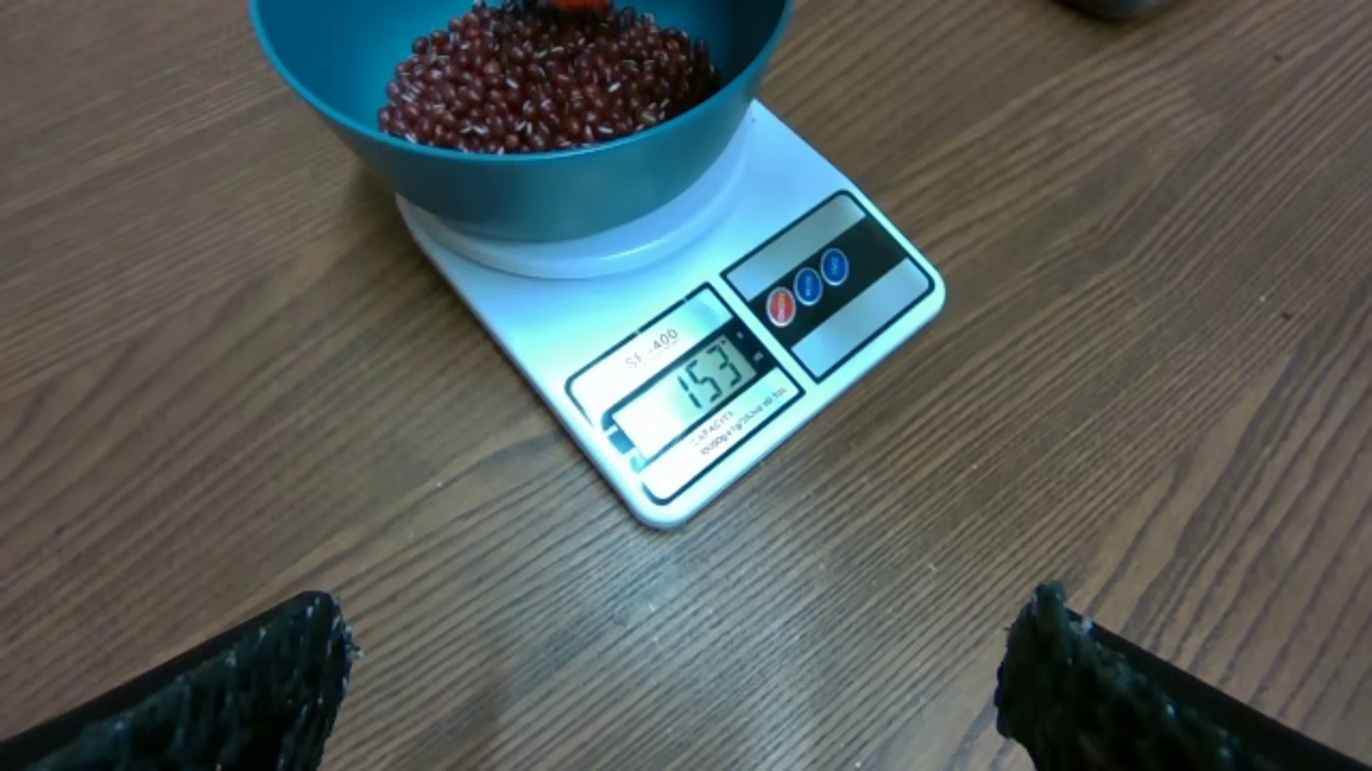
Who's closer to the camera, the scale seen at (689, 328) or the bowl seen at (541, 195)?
bowl
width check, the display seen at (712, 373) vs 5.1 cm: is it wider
no
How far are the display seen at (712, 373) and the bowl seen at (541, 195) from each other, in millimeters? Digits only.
87
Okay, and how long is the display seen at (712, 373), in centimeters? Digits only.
5.0
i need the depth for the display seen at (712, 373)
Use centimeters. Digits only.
24.9
